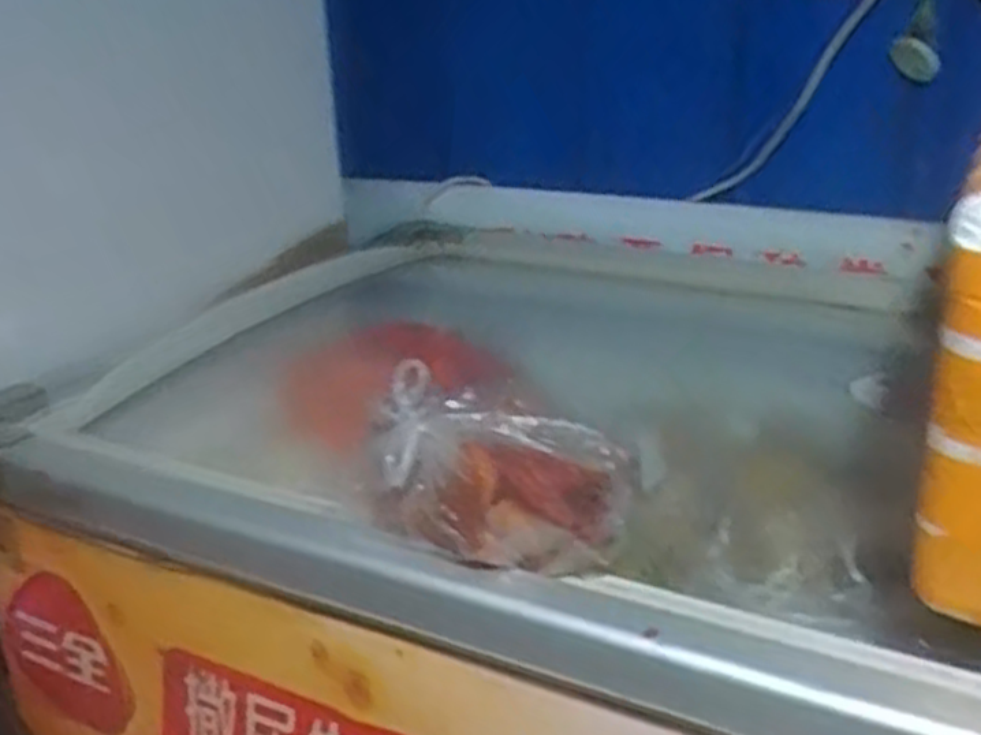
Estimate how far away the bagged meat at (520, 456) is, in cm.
69.9
